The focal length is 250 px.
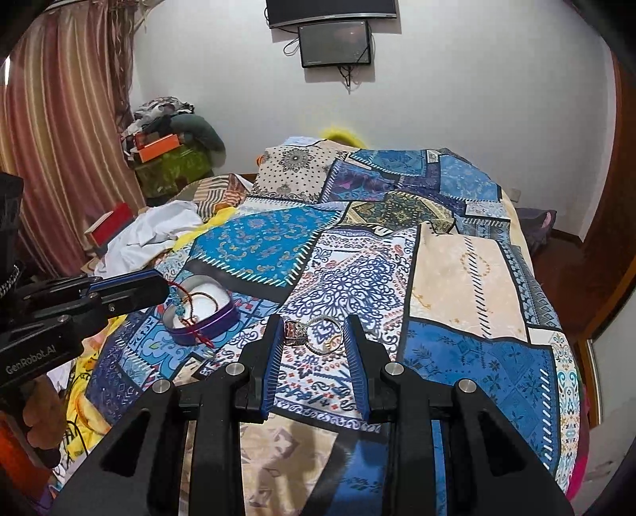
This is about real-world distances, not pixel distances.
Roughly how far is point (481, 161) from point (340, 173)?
3.821 feet

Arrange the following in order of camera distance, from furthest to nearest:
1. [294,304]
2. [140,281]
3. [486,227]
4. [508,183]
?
[508,183], [486,227], [294,304], [140,281]

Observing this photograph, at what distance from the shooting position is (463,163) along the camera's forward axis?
2.127ft

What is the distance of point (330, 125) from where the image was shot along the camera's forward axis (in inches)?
53.42

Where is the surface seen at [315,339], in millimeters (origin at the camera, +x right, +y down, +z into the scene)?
(5, 75, 233)

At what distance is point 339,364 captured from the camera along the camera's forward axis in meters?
0.207

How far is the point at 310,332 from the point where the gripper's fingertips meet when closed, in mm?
115

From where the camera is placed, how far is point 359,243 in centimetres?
38.0

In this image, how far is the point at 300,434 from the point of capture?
0.143 m

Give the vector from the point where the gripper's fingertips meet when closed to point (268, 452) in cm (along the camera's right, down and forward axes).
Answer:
(-3.0, 9.8, 0.4)

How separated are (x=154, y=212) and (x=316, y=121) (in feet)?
3.566

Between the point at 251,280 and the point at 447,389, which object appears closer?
the point at 447,389

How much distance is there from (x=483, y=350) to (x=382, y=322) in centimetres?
12.0

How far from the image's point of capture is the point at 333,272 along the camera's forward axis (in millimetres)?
331

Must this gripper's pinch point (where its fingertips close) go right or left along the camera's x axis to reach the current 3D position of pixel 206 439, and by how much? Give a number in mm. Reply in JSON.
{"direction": "left", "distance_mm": 28}

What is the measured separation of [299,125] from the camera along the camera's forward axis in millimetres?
1410

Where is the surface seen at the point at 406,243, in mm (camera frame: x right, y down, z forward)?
(135, -27, 325)

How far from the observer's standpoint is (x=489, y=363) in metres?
0.182

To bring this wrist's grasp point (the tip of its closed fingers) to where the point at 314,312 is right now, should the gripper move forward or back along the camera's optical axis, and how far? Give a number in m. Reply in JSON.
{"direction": "forward", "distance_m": 0.124}

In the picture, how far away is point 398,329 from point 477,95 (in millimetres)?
1515

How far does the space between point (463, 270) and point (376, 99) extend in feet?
4.260

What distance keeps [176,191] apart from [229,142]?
0.542 metres

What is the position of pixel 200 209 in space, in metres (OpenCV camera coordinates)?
(-0.496, -0.242, 1.024)

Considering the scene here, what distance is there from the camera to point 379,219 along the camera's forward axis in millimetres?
480

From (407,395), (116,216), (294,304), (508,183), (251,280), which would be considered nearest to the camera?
(407,395)

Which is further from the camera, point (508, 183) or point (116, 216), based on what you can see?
point (508, 183)

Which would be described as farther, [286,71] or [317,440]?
[286,71]
